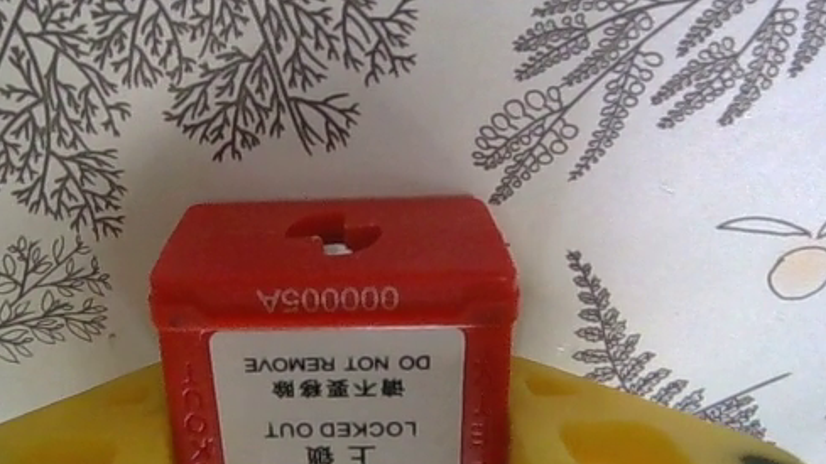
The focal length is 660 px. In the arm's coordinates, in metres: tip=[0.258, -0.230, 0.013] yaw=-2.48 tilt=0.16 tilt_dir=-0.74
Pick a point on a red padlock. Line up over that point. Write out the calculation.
Red padlock: pixel (338, 329)
Spot straight below the gripper: (339, 393)
Error right in the picture ≈ 0.000 m
Error up in the picture ≈ 0.023 m
Picture right, in the arm's axes = (cos(yaw), sin(yaw)) = (cos(-2.48), sin(-2.48)) = (-0.789, -0.614)
Picture up, in the arm's axes = (-sin(yaw), cos(yaw)) = (0.614, -0.789)
Move = error right × picture right + error up × picture up = 0.000 × (-0.789, -0.614) + 0.023 × (0.614, -0.789) = (0.014, -0.018) m
New position = tip + move = (0.258, -0.230) + (0.014, -0.018) = (0.272, -0.248) m
Length of the move = √(0.014² + (-0.018)²) = 0.023 m
Lined up before moving (within 0.02 m)? 0.023 ≥ 0.02, so no
